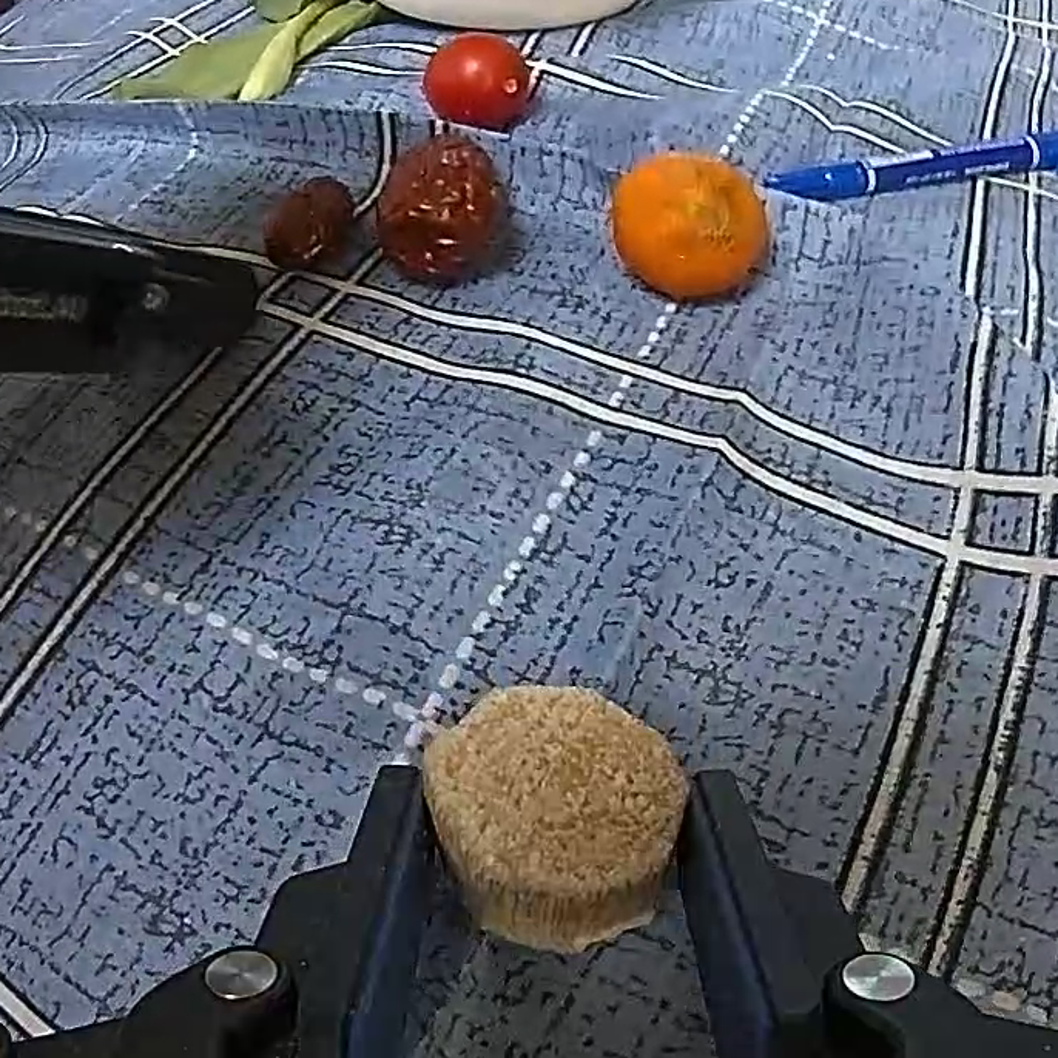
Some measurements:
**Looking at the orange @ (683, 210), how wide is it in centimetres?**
3.3

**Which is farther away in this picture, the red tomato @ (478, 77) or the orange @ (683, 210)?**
red tomato

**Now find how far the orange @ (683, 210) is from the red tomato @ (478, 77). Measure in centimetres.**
9.7

